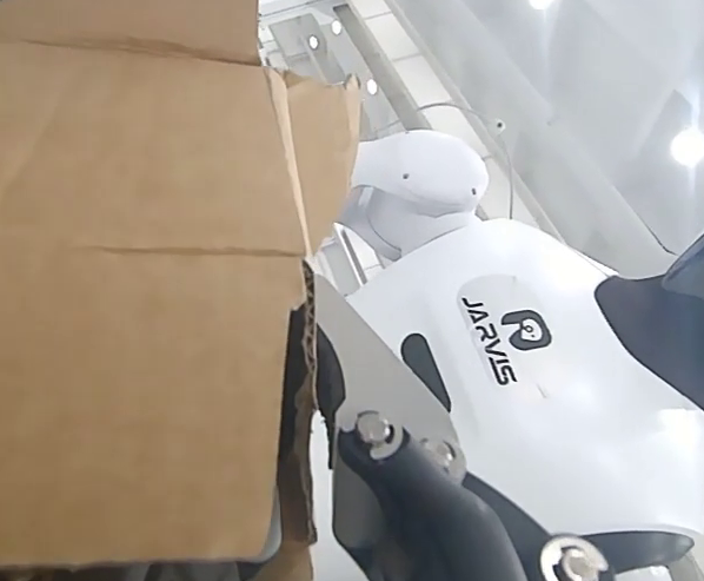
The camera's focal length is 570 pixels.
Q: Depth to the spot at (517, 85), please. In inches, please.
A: 211.8
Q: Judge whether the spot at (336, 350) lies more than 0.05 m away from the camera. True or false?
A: True.
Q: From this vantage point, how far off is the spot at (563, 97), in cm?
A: 510.4
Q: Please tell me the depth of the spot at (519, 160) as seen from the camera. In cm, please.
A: 565.1
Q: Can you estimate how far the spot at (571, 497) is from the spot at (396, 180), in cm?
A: 33.2
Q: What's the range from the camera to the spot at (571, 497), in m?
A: 0.371
